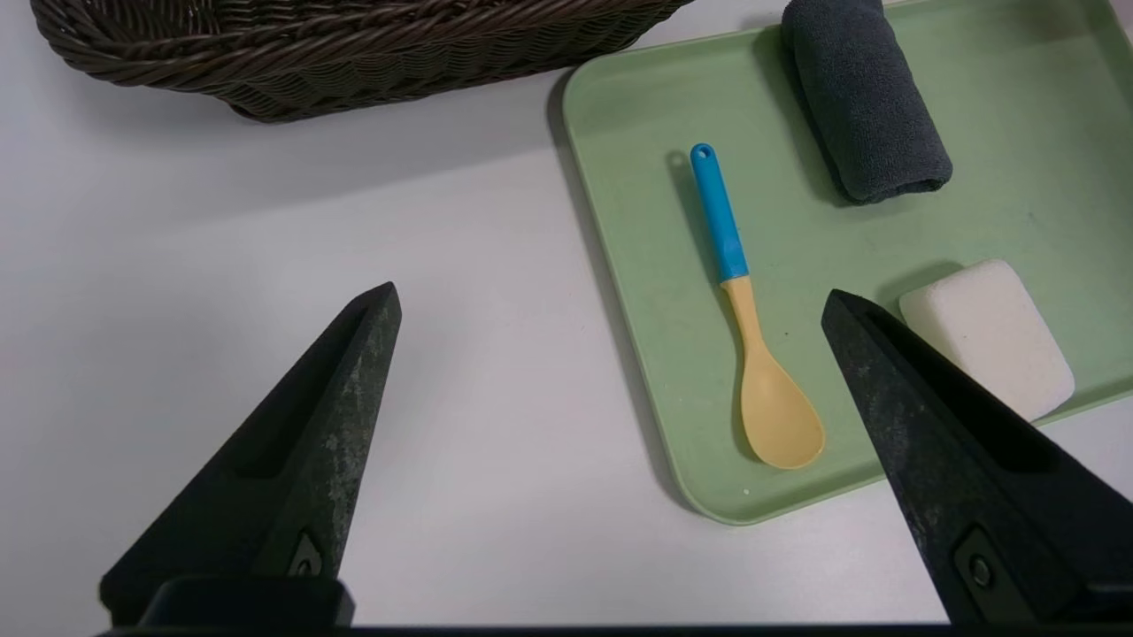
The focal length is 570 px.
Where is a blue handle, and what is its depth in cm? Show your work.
Pixel: (705, 166)
Edge pixels: (701, 143), (735, 277)
Apparent size = sqrt((735 - 701)^2 + (277 - 143)^2) = 138 px
Physical size: about 7.7 cm
Distance = focal length * physical size / apparent size = 570 * 7.7 / 138 = 31.8 cm
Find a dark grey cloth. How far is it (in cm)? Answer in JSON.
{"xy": [879, 135], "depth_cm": 30.0}
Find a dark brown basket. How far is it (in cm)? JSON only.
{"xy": [296, 58], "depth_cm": 21.7}
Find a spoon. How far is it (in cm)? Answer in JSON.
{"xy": [784, 432], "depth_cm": 29.6}
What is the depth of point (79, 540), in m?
0.260
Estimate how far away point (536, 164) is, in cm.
32.3
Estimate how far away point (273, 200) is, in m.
0.303
